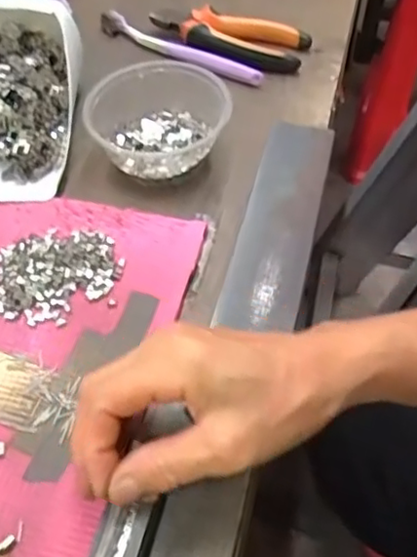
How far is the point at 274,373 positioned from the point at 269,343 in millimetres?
16

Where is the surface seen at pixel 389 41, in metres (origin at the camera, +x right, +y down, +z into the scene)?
(0.372, -0.488, 1.266)

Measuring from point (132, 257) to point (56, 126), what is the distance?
0.448ft

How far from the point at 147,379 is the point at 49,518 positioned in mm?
101

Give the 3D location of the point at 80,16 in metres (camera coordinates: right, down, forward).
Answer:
(-0.131, -0.269, 0.605)

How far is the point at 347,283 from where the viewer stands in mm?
1162

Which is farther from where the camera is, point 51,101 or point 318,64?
point 318,64

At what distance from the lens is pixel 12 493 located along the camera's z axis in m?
0.332

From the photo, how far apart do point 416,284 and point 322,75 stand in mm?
230

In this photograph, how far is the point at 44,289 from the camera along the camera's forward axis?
1.295 ft

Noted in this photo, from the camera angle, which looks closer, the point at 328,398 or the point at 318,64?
the point at 328,398

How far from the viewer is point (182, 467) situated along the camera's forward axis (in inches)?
11.29

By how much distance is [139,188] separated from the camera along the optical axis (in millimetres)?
465

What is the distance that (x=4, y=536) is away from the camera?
31.9 cm

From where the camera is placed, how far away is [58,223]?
0.433 metres

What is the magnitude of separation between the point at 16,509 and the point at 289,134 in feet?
1.047

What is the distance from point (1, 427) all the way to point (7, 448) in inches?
0.50

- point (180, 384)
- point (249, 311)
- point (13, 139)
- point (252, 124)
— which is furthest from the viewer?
point (252, 124)

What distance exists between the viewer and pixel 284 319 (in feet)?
1.302

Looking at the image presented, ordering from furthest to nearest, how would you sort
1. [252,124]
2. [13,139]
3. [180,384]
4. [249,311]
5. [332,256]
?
[332,256] → [252,124] → [13,139] → [249,311] → [180,384]

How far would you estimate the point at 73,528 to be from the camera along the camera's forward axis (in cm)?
32.5

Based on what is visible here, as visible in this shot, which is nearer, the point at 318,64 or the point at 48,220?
the point at 48,220

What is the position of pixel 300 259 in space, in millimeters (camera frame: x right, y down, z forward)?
(60, -13, 421)
